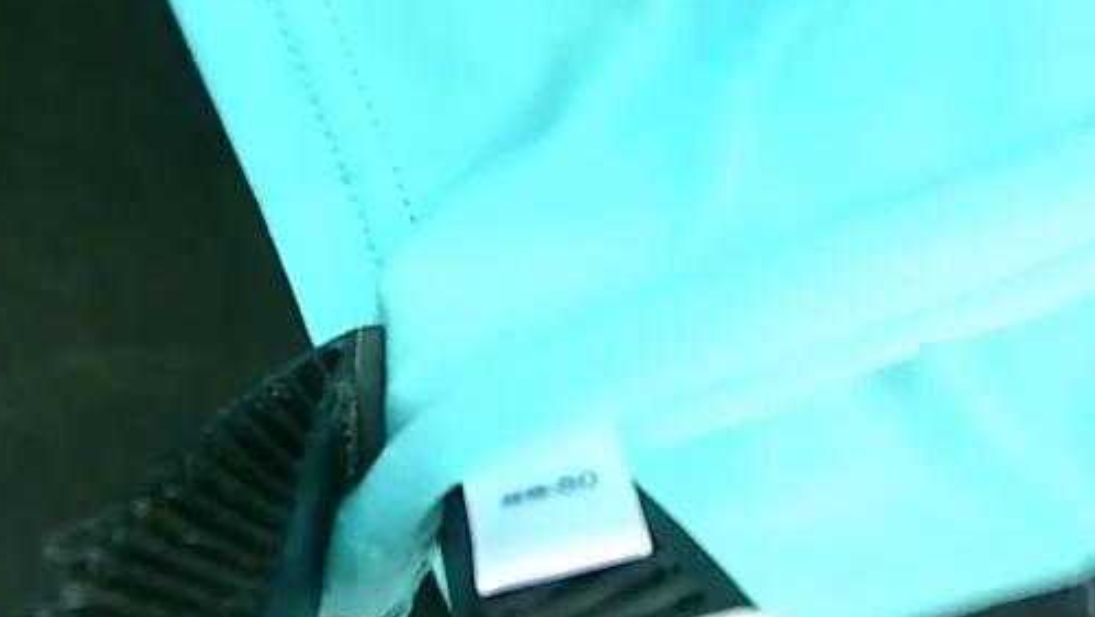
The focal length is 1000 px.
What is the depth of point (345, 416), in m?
0.116
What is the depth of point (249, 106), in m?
0.147
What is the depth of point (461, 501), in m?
0.100
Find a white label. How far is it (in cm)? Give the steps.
Location: (551, 506)
Edge pixels: (470, 532), (634, 491)
Size in pixels = sqrt((634 - 470)^2 + (532 - 491)^2) = 169 px
Physical size: about 1.7 cm
Distance from the camera = focal length * physical size / size in pixels = 1000 * 1.7 / 169 = 10.1 cm
